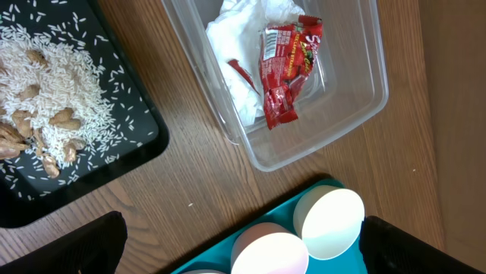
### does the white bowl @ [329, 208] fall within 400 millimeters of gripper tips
yes

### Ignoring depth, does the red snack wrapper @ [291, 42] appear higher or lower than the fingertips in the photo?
higher

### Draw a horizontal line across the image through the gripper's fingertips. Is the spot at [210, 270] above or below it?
below

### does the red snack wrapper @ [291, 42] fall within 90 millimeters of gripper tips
no

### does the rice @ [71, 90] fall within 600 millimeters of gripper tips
yes

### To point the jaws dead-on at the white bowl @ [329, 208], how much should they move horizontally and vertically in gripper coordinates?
129 millimeters to the right / 186 millimeters down

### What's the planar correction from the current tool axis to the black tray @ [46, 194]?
222 millimeters to the left / 106 millimeters down

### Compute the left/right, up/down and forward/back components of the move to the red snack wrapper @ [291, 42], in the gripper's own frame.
52 millimeters to the right / 47 millimeters up / 220 millimeters forward

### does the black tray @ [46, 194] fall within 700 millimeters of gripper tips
yes

